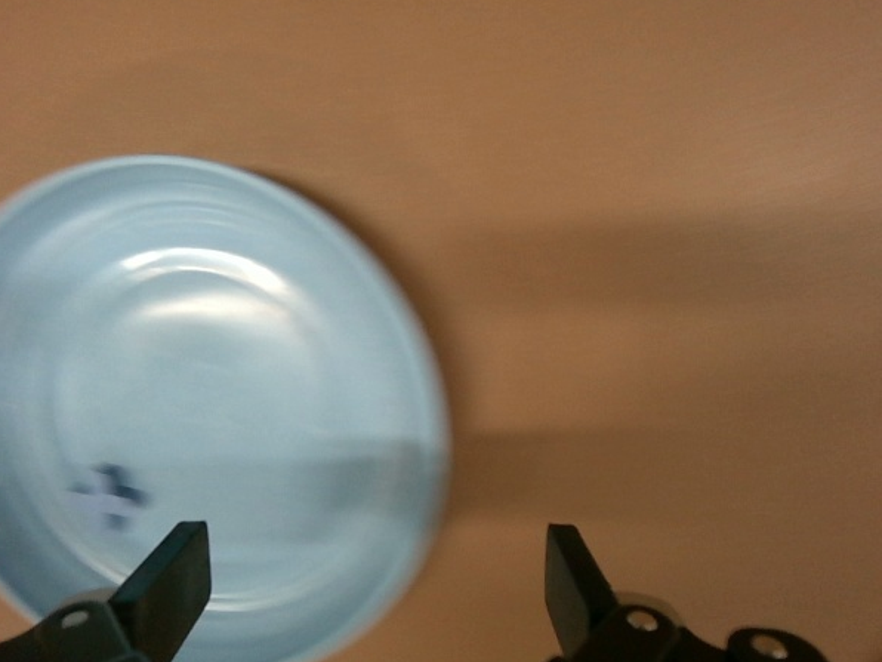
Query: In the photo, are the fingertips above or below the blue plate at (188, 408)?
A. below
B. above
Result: A
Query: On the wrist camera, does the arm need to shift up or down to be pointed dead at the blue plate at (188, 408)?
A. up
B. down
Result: A
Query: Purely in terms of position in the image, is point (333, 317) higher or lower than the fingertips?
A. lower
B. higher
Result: B
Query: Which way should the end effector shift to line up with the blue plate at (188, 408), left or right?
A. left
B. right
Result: A
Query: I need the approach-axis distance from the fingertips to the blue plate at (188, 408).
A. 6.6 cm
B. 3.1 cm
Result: A
